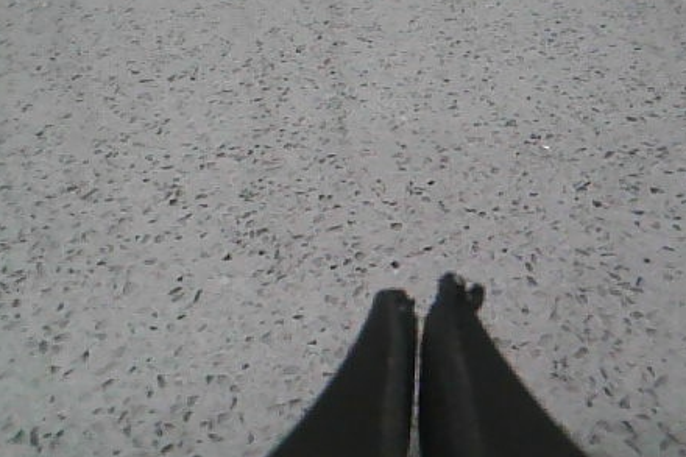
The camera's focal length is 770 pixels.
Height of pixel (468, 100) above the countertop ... 0.0 centimeters
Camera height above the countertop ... 13.4 centimeters
